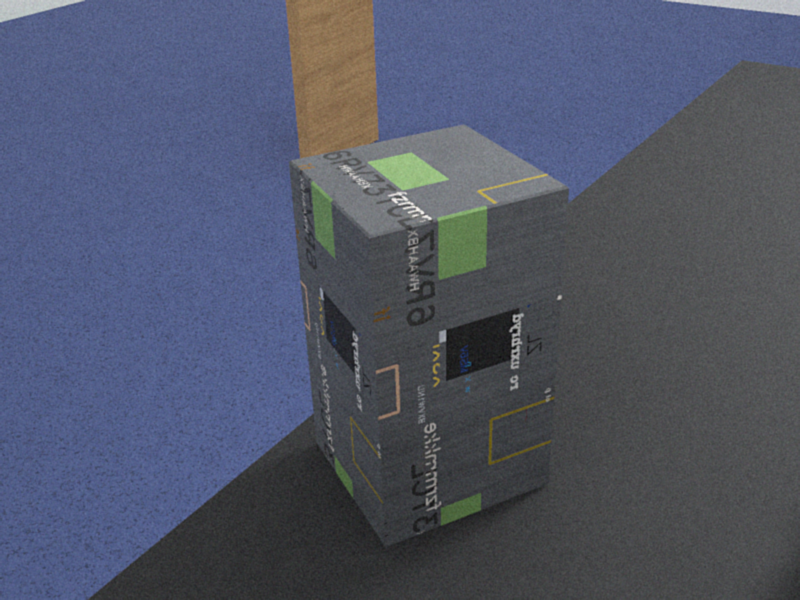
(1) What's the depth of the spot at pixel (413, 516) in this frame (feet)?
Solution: ~1.2 feet
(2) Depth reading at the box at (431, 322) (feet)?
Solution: ~1.0 feet
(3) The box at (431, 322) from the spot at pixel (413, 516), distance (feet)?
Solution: ~0.3 feet
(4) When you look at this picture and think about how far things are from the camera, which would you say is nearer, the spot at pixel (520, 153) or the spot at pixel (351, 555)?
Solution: the spot at pixel (351, 555)
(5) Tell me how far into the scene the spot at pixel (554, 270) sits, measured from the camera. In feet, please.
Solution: ~1.1 feet
